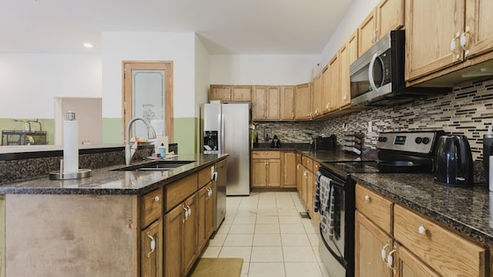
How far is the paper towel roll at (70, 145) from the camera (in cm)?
140.6
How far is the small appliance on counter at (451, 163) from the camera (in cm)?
117.5
